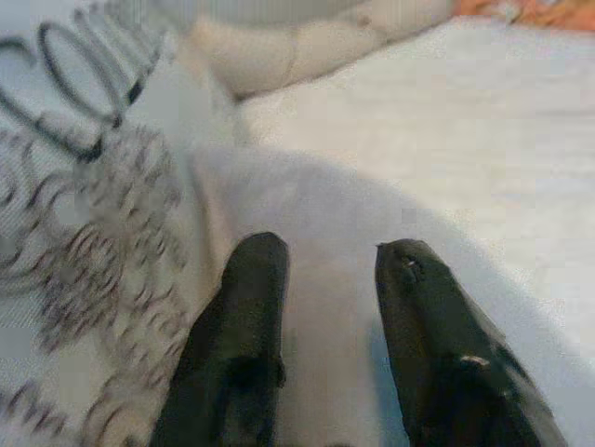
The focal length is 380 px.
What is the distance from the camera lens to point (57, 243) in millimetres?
114

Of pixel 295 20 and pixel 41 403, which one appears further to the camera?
pixel 295 20

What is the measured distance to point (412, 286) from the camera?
7.6cm

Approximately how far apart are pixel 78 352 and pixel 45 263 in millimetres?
28

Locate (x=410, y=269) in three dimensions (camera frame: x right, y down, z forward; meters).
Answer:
(0.023, 0.009, 0.080)

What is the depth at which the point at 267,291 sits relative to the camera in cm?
7.4

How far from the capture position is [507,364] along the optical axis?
6.2 centimetres

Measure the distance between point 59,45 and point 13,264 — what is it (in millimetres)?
108

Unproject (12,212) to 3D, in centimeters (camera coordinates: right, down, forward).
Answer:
(-7.9, -0.3, 10.3)

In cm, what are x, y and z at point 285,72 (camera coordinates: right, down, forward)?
(-3.7, -34.3, 85.9)

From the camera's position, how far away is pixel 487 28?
90.3 centimetres

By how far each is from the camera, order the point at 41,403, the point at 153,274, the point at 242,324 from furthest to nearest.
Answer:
1. the point at 153,274
2. the point at 41,403
3. the point at 242,324

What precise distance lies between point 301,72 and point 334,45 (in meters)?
0.10

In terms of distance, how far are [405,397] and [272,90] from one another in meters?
0.87

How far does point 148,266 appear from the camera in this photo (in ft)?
0.52

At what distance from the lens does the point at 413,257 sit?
0.273 feet

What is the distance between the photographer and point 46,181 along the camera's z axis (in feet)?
0.38

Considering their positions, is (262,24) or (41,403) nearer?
(41,403)

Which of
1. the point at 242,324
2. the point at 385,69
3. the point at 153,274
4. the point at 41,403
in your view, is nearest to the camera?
the point at 242,324

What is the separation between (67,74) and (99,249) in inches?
3.08

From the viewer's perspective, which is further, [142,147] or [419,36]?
[419,36]

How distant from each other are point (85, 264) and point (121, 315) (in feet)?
0.07

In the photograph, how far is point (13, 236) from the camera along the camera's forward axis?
4.01 inches
